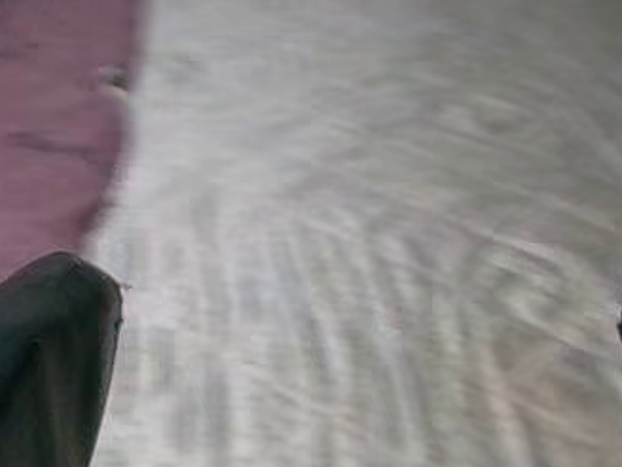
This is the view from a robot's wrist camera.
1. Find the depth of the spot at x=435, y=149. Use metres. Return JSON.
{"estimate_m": 0.893}
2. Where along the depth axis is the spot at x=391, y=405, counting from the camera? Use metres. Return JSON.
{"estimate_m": 0.573}
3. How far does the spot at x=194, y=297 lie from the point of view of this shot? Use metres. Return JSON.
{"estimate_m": 0.658}
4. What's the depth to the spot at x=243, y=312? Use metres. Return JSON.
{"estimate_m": 0.647}
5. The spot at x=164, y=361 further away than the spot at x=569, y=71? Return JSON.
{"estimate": false}
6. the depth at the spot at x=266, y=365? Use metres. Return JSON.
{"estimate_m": 0.598}
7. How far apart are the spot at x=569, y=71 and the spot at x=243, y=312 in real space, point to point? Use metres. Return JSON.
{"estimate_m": 0.699}
